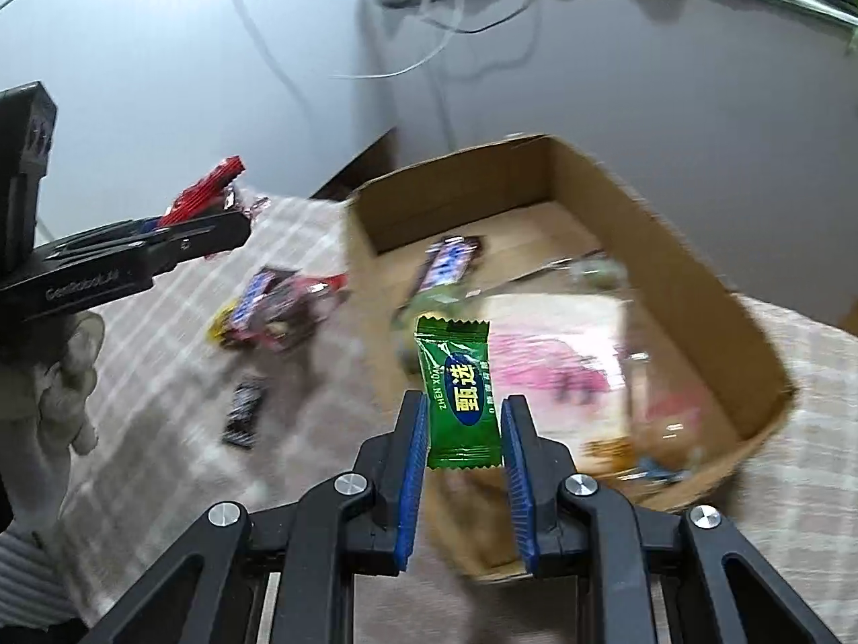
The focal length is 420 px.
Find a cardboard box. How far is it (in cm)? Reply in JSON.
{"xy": [541, 202], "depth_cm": 33.4}
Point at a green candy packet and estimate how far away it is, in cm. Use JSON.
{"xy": [462, 423], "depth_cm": 11.8}
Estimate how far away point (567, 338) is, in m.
0.199
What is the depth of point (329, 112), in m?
0.629
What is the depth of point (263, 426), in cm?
23.8
